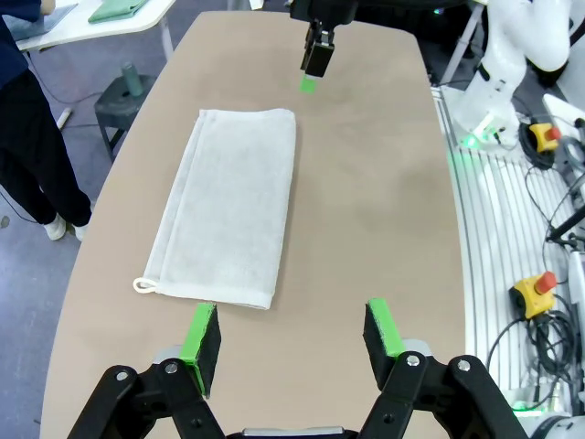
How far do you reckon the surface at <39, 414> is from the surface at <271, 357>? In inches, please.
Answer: 56.5 inches
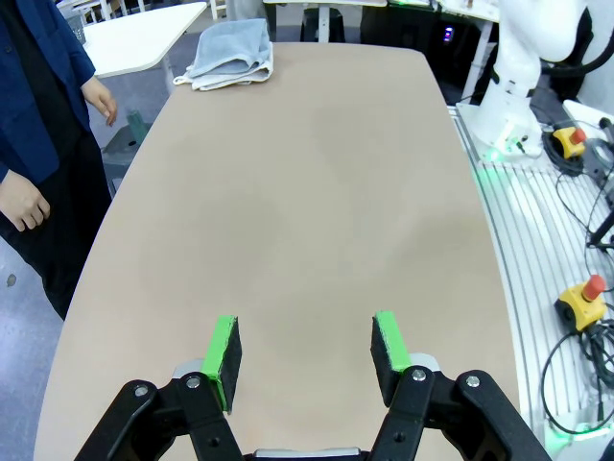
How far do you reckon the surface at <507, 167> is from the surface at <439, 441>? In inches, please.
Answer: 26.9 inches
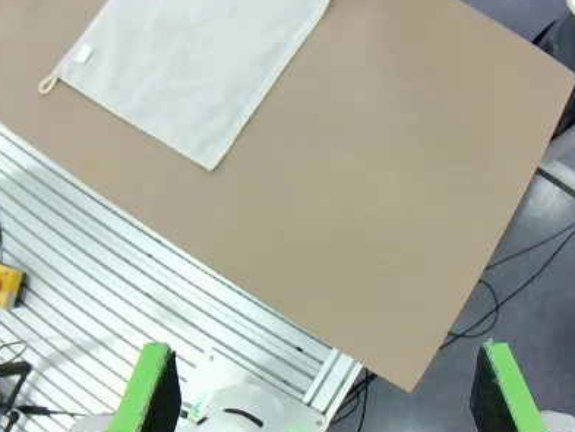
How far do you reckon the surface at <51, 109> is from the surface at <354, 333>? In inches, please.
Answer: 23.8 inches
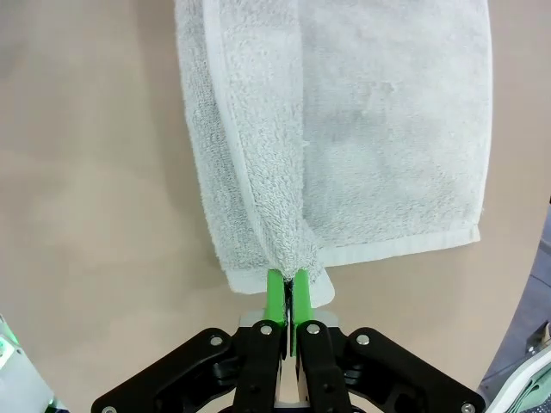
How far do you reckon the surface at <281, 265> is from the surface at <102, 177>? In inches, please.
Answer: 5.2 inches
